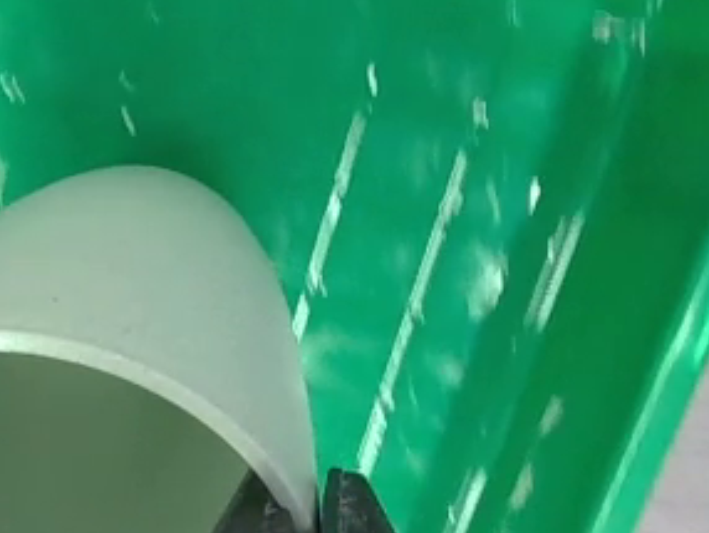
Please tell me the depth of pixel (571, 323) as seen from the camera. (in m)
0.24 m, roughly.

how far pixel (216, 474) from pixel (392, 154)
(in m)
They're about 0.10 m apart.

What depth would a depth sensor at the camera report for pixel (663, 16)? (in m)
Approximately 0.22 m.

Need to know the nearer one: pixel (546, 318) or pixel (13, 301).
I'd say pixel (13, 301).

how about pixel (630, 174), is it farther than 0.53 m from the camera
nope

Which is closer to the camera if you compare pixel (216, 474) and pixel (392, 154)?
Pixel (216, 474) is the nearer one.

Let me check the distance from pixel (571, 323) to pixel (13, 301). (in m)
~0.16 m

Could you work out the distance between pixel (663, 16) and pixel (546, 318)? (in m)
Close to 0.08 m.

